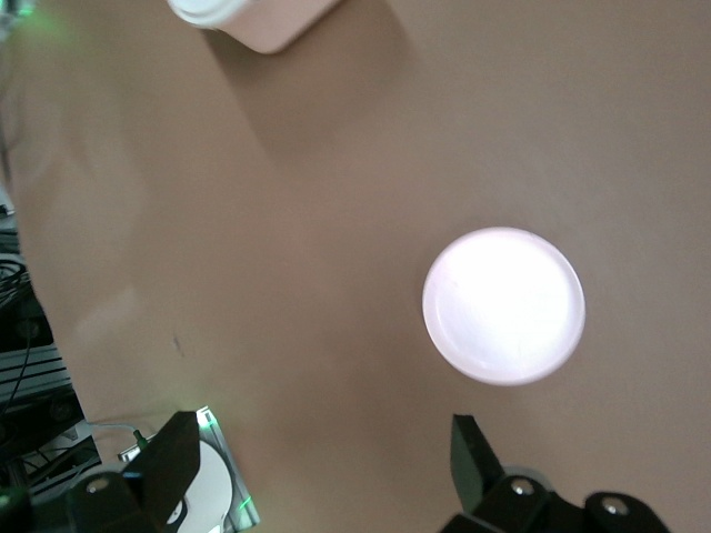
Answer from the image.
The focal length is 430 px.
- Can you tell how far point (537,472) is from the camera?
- 51.7 centimetres
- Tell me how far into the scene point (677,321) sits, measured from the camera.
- 47.0 centimetres
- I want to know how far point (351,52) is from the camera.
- 60.3 centimetres
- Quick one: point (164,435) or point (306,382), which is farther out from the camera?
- point (306,382)
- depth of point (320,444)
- 61.5 centimetres
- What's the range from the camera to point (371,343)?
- 59.1 centimetres
